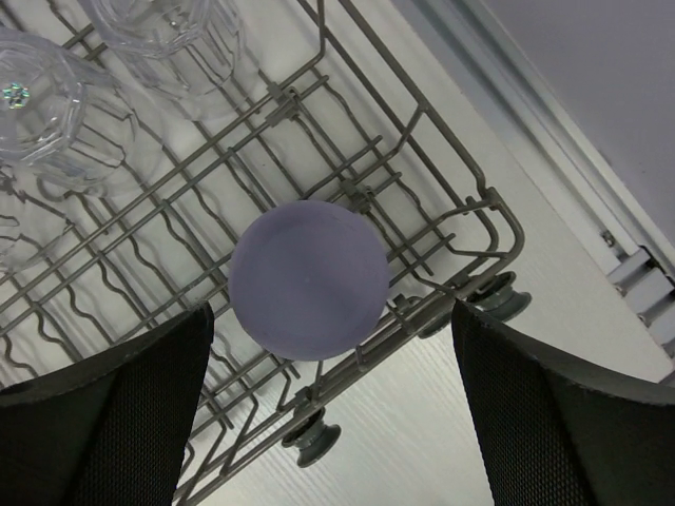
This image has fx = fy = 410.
Tell me the distance from the viewpoint to the lilac cup near (307, 278). I need it in mm. Format: JSON
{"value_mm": 152}
The surface at (609, 18) and the surface at (528, 59): which of them is farther from the lens? Format: JSON
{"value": "surface at (528, 59)"}
Identify the one closer to the camera: the surface at (428, 244) or the surface at (141, 356). Format: JSON
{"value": "surface at (141, 356)"}
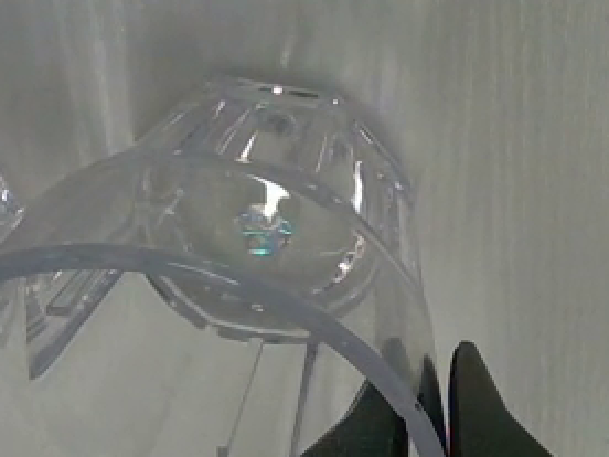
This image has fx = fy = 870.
Tell me the distance from the viewpoint to the surface at (184, 104). I need it in mm. Format: JSON
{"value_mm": 191}
The surface at (58, 349) and the surface at (54, 14): which of them is farther from the lens? Format: JSON
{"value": "surface at (58, 349)"}
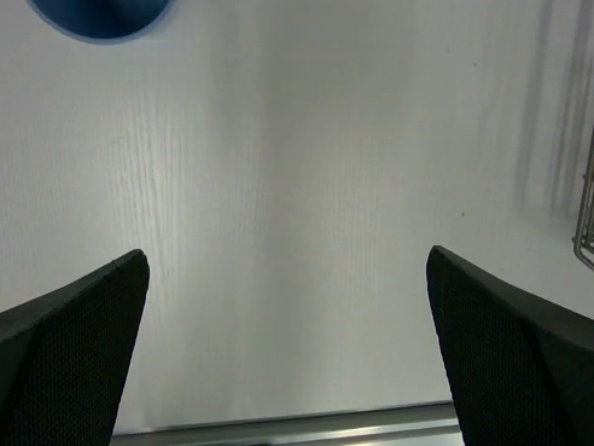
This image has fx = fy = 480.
Tell me the distance from the viewpoint to the surface at (152, 358). I need it in mm. Format: JSON
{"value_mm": 443}
The surface at (417, 381) and the surface at (192, 164): which of them is farther from the lens? Format: JSON
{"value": "surface at (417, 381)"}
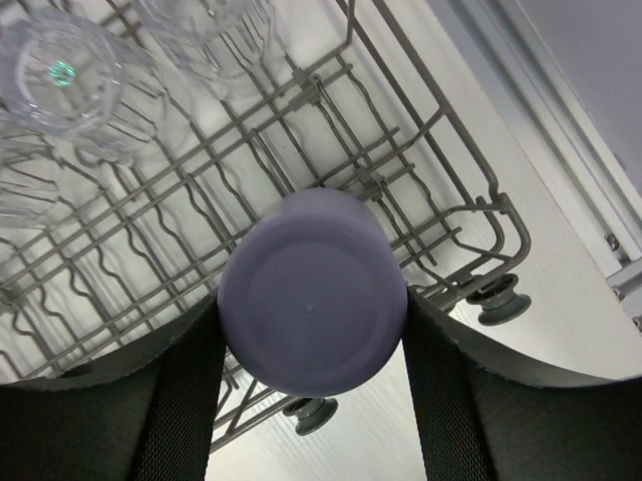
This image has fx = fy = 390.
Tell me the distance from the viewpoint to the upended lilac cup near (313, 271). I need it in mm. Format: JSON
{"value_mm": 119}
